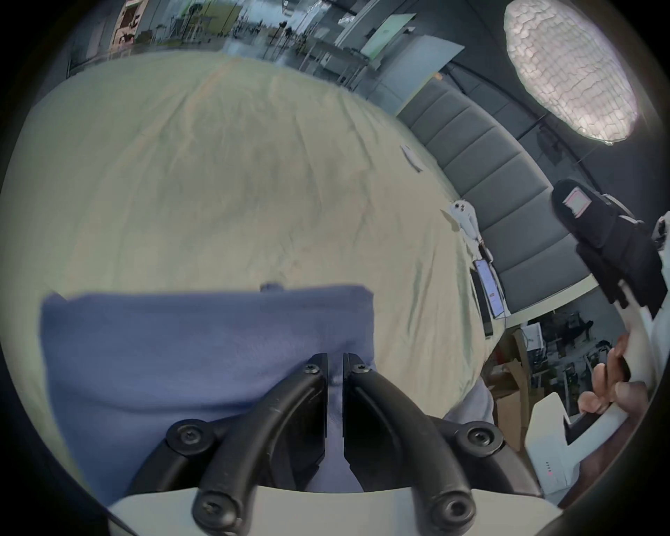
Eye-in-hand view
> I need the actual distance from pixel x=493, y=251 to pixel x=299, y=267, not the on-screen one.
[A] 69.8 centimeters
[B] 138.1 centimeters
A
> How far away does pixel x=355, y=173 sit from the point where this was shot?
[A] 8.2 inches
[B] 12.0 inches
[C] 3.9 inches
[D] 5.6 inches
B
